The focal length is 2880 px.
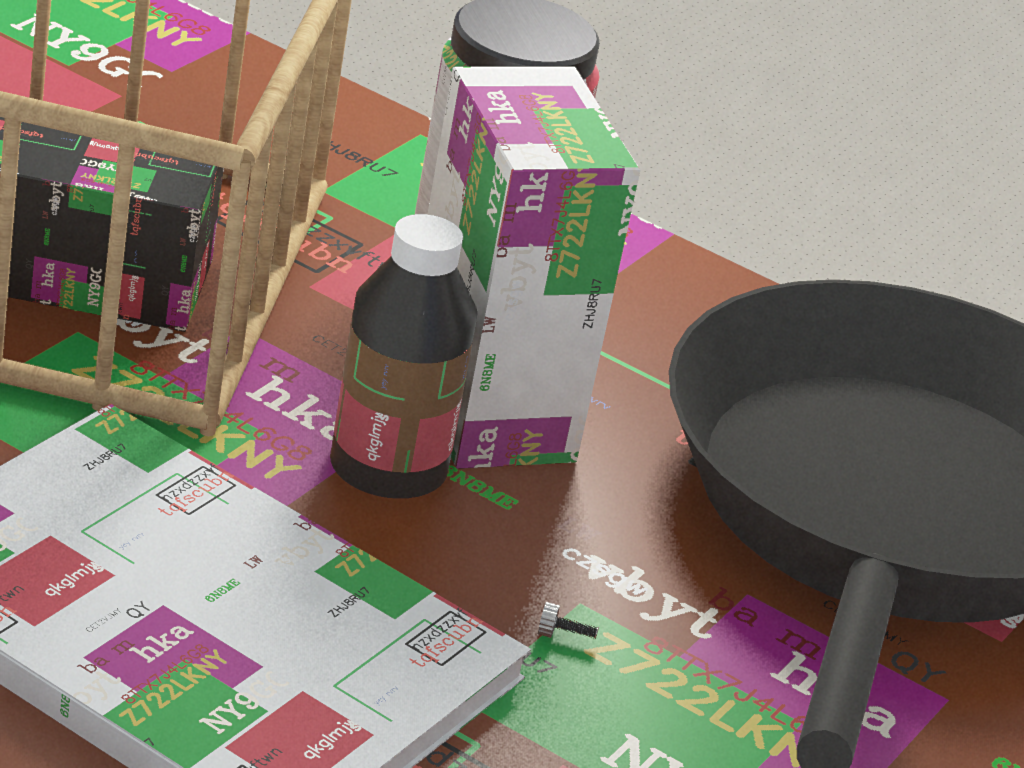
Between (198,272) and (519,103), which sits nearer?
(519,103)

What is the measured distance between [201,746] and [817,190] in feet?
6.515

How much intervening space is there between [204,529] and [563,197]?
0.214 meters

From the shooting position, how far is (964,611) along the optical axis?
1294 mm

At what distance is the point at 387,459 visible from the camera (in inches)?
51.19

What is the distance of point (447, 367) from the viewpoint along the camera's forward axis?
127.9cm

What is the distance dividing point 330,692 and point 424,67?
2.003 m

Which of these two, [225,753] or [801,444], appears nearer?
[225,753]

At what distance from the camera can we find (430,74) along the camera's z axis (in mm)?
3106

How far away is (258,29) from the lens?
10.257ft

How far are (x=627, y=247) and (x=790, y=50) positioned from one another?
1.811m

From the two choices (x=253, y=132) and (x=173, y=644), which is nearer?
(x=173, y=644)

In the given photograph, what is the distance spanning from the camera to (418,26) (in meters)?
3.194

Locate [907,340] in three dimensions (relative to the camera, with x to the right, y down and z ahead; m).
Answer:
(0.200, -0.022, 1.456)

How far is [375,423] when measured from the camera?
129.2cm

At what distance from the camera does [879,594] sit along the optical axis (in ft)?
4.031

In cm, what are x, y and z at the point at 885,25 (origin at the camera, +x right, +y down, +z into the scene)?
(44.0, -42.2, 339.4)
